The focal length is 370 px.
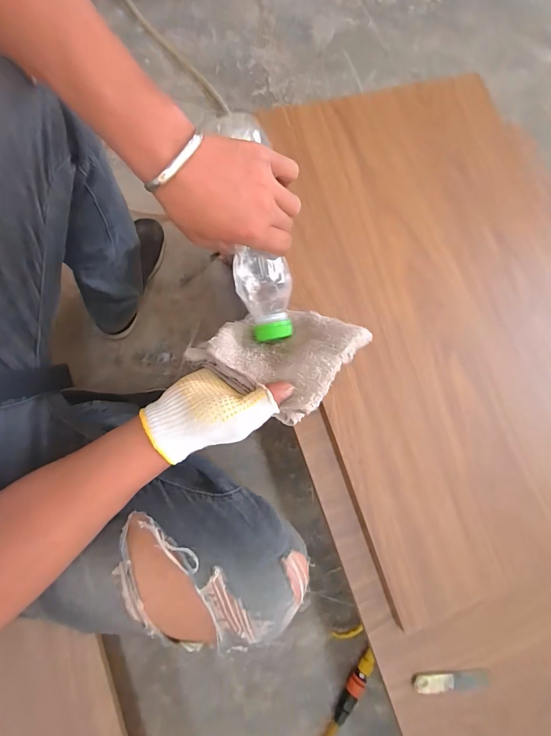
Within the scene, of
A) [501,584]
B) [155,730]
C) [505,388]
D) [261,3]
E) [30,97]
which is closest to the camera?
[30,97]

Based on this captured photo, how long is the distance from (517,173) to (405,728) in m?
0.80

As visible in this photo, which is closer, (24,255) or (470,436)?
(24,255)

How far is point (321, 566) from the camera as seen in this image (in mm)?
667

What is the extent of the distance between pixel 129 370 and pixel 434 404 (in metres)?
0.54

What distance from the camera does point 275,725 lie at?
23.81 inches

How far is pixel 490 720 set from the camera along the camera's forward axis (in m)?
0.44

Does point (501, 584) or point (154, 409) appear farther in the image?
point (501, 584)

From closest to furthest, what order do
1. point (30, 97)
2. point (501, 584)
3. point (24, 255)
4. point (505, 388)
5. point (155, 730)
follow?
point (30, 97) → point (24, 255) → point (501, 584) → point (505, 388) → point (155, 730)

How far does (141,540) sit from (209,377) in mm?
167

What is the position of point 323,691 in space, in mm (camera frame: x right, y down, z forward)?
(82, 554, 628)

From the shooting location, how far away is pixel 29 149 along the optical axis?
336 mm

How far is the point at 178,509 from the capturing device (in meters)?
0.37

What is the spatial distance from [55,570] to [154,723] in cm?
47.9

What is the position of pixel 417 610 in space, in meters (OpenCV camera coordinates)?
(0.168, 0.286, 0.434)

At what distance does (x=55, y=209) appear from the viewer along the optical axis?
39.6cm

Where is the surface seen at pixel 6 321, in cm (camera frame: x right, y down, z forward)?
(-28.3, -4.8, 39.0)

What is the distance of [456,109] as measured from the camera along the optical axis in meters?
0.62

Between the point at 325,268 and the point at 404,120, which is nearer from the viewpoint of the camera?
the point at 325,268

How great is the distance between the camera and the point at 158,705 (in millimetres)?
604

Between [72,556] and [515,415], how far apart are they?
1.820 ft

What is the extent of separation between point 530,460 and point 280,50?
100.9cm

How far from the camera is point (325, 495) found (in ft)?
1.56
